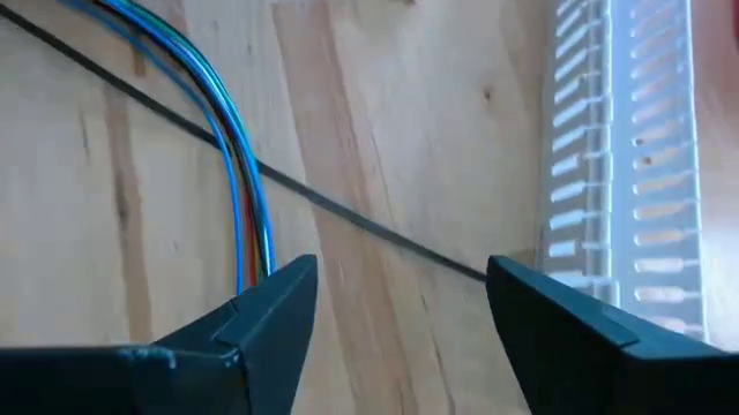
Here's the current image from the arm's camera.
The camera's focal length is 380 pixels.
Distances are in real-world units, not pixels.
From the point at (475,210) to the point at (79,338) it is 7.5 inches.
The depth of the point at (709,211) is 8.7 inches.
The direct distance between the point at (111,255) and the point at (251,393) works out to 5.5 inches.
Along the camera's viewing axis, the point at (111,255) is 6.4 inches out.
In this image, the depth of the point at (79,338) is roughly 6.1 inches.
Looking through the camera, the point at (251,393) is about 2.4 inches away.
